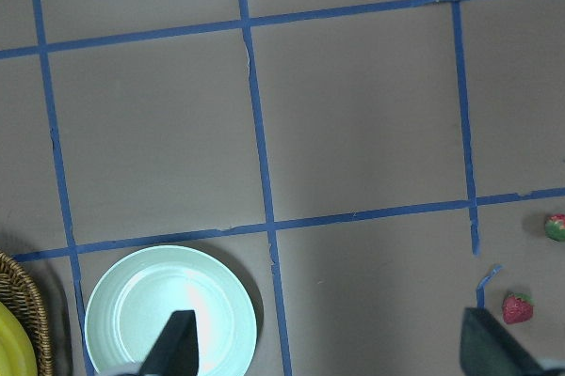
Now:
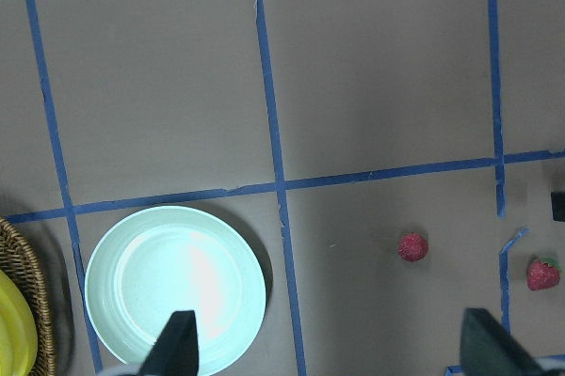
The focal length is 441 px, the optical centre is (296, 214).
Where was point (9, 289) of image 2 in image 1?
[13, 324]
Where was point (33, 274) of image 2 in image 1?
[36, 310]
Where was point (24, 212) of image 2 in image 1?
[29, 252]
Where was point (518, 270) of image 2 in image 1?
[494, 304]
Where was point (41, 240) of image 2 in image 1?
[45, 277]
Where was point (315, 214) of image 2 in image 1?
[304, 253]
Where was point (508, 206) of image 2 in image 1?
[482, 244]
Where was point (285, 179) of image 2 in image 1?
[275, 219]
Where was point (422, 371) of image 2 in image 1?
out of view
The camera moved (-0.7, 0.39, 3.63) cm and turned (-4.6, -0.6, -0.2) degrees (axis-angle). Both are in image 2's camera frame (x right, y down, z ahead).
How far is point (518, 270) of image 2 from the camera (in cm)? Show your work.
Same point in image 1: (494, 304)
Lens distortion: small
Without the rotation = (494, 304) rotated by (4.6, 0.6, 0.2) degrees = (497, 269)
Shift in x = 497 - 518 = -21 px
Pixels from centre = 497 - 296 = 201 px
Depth = (focal length × move right - pixels from centre × move ahead) / shift = (441 × (-0.7) - 201 × 3.63) / (-21) = (-308.7 - 729.63) / (-21) = -1038.33 / (-21) = 49.4 cm
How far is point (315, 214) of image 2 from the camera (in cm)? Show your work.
Same point in image 1: (304, 253)
Lens distortion: small
Without the rotation = (304, 253) rotated by (4.6, 0.6, 0.2) degrees = (309, 218)
Shift in x = 309 - 315 = -6 px, too small to triangulate
Estimated depth ≈ 48.8 cm
